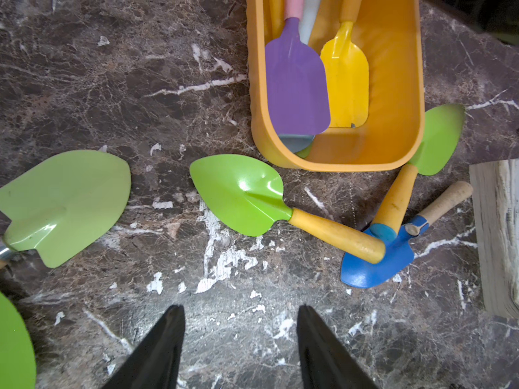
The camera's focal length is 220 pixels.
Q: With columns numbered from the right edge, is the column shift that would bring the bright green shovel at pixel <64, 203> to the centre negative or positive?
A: Negative.
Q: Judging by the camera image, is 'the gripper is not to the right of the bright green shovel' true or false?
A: False.
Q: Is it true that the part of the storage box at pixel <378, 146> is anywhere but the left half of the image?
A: Yes.
